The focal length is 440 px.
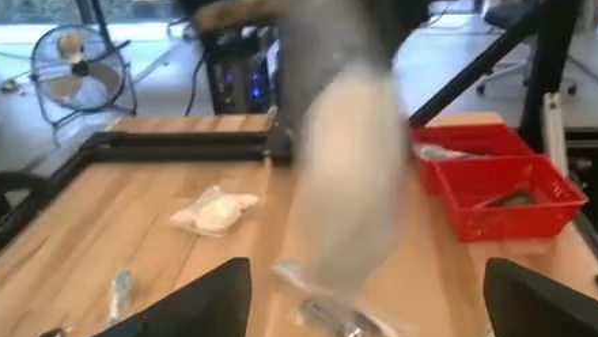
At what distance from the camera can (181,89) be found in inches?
139.58

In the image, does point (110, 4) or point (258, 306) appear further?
point (110, 4)

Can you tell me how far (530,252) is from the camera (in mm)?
491

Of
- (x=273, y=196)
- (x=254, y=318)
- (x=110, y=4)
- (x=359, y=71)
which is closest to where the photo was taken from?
(x=359, y=71)

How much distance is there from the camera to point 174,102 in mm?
3287

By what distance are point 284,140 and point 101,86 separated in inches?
116.17

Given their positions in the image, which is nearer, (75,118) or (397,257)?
(397,257)

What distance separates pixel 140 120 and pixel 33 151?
2439 mm

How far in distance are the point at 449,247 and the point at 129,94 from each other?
3.249m

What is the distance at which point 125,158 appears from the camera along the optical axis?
77.2 centimetres

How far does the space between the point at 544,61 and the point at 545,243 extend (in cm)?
27.2

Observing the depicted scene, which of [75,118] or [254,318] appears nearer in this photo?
[254,318]

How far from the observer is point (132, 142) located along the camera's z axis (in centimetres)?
80.6

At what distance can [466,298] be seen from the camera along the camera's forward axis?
0.440m

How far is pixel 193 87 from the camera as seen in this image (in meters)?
3.553

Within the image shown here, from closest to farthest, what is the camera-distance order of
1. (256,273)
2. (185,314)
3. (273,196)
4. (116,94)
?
(185,314), (256,273), (273,196), (116,94)

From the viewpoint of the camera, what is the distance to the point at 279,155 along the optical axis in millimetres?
719

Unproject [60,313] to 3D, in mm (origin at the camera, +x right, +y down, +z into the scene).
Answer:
(-252, 154, 476)

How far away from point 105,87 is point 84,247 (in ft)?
9.867

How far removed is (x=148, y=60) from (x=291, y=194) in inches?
152.53

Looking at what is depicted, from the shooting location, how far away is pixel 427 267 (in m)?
0.487

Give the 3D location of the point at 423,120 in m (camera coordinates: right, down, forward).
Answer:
(0.195, -0.075, 0.682)

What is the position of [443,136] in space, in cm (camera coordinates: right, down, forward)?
(22.5, -4.9, 67.2)
